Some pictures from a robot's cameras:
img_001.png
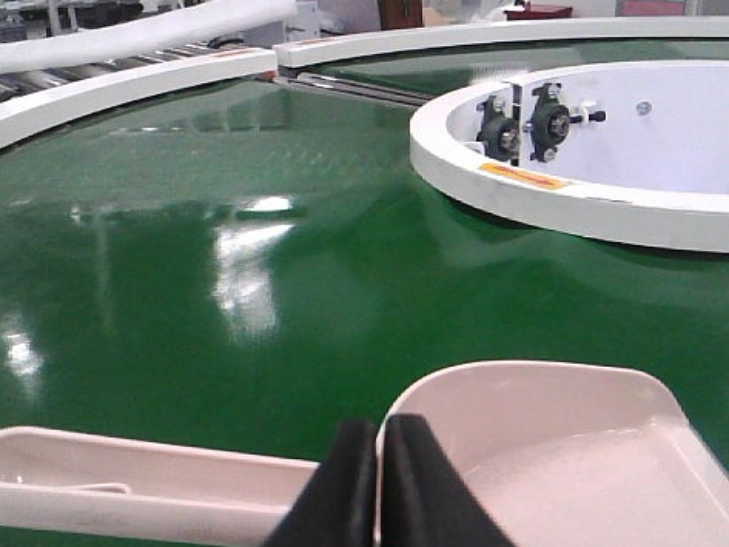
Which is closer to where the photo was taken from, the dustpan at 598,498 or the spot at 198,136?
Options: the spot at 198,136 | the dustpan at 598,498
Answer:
the dustpan at 598,498
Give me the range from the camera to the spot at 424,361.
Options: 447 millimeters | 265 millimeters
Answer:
447 millimeters
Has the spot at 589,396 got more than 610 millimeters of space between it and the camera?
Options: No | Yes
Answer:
No
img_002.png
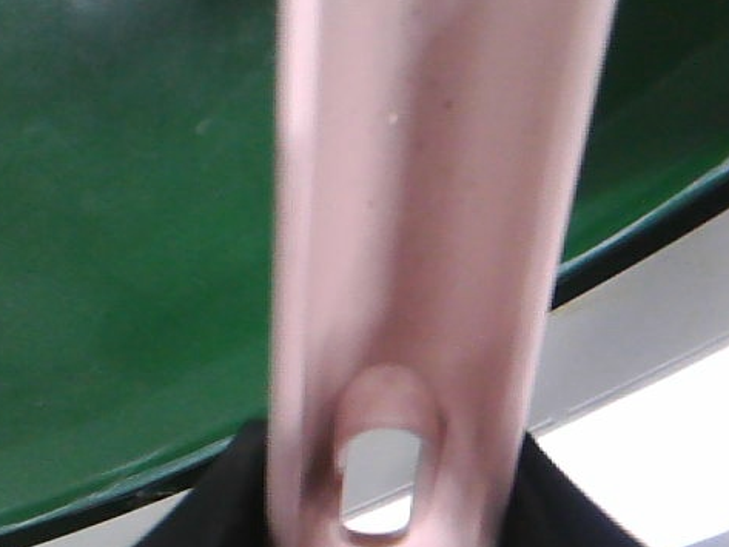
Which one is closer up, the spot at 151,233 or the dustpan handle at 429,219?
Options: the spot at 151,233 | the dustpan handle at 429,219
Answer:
the dustpan handle at 429,219
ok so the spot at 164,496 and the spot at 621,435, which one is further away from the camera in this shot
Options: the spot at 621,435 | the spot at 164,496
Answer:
the spot at 164,496
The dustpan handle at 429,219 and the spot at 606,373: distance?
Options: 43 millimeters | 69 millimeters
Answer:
69 millimeters
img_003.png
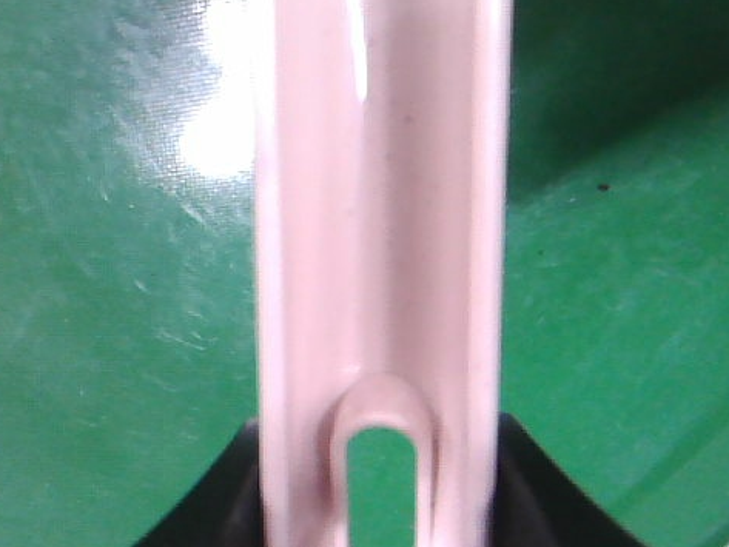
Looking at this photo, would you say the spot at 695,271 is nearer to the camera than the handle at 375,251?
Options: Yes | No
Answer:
No
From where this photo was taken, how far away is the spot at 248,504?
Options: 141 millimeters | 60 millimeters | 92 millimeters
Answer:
92 millimeters
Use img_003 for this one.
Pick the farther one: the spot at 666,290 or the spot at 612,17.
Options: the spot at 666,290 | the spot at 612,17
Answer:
the spot at 666,290
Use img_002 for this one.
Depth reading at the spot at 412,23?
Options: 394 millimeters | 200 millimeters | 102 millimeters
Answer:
102 millimeters
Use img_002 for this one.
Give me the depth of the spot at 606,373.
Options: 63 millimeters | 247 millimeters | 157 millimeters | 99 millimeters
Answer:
157 millimeters
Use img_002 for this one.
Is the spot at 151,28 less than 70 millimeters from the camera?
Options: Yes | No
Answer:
No
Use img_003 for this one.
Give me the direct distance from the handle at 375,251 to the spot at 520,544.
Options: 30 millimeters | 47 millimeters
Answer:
47 millimeters
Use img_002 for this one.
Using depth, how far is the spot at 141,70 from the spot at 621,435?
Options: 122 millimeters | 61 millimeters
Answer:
122 millimeters
